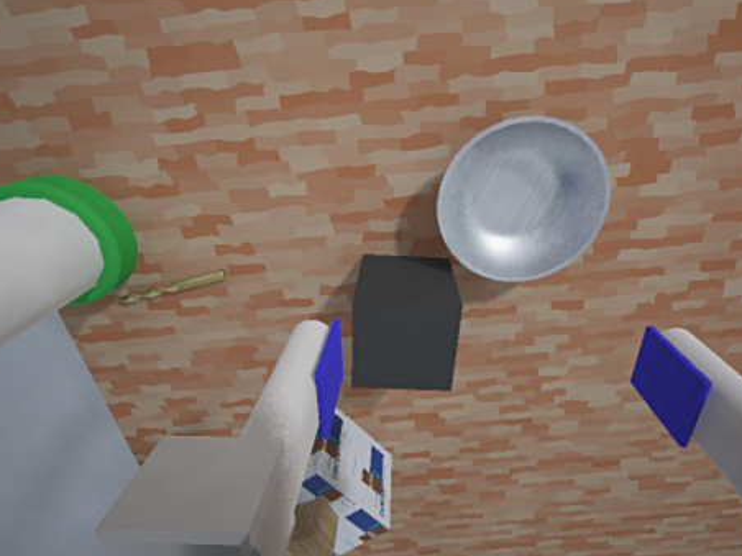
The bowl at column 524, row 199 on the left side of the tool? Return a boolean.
false

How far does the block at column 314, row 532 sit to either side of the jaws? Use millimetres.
It's 88 mm to the left.

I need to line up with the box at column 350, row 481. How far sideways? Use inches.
From here, 2.7 in to the left.

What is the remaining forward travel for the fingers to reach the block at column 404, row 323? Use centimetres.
Estimated 8.8 cm.

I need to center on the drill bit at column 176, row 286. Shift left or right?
Left, that's it.

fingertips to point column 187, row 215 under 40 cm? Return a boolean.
true

